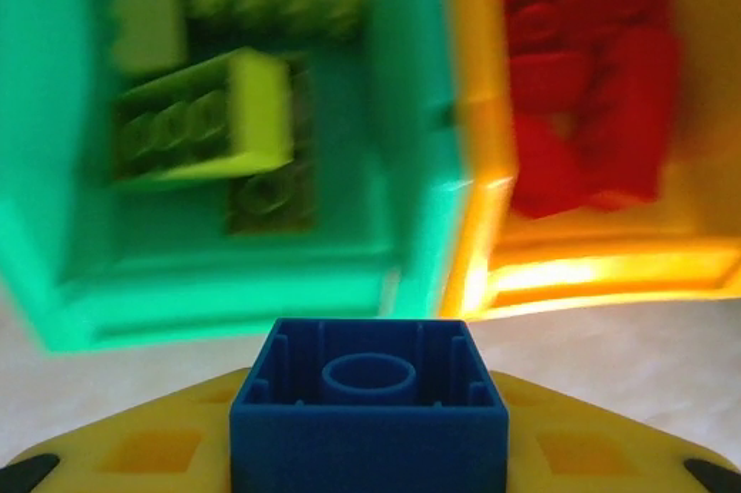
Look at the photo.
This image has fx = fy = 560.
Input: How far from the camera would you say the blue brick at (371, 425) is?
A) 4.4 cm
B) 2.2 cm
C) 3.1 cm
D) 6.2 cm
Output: D
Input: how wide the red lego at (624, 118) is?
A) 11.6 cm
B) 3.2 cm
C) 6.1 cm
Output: B
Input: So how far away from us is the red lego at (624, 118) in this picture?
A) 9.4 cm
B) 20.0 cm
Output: B
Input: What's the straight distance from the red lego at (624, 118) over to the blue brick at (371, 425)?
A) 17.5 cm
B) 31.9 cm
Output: A
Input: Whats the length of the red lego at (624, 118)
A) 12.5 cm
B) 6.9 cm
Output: B
